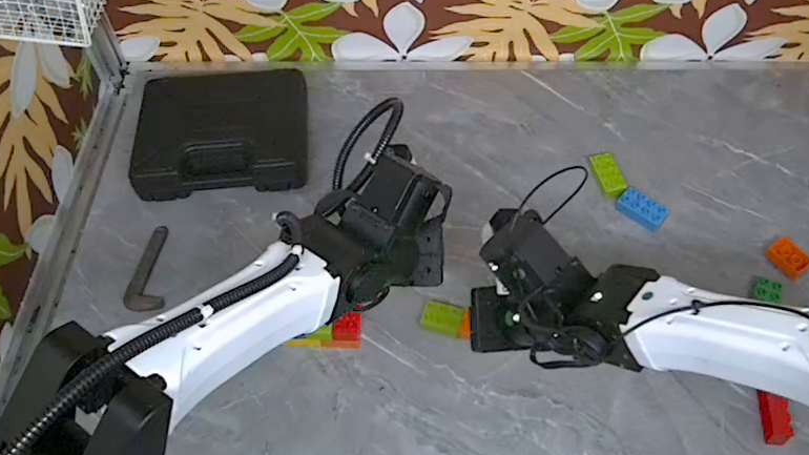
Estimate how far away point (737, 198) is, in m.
1.075
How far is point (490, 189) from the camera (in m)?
1.086
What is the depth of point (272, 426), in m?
0.878
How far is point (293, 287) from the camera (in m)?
0.572
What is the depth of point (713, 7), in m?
1.187
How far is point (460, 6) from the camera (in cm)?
118.0
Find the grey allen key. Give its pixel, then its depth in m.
(136, 295), 0.972 m
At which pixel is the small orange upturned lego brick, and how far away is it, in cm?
(784, 253), 100.0 cm
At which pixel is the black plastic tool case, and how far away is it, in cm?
(184, 140), 105.9 cm
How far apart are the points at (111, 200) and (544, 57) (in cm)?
69.4
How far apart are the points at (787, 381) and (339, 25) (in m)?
0.868
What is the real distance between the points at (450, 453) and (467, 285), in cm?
21.1
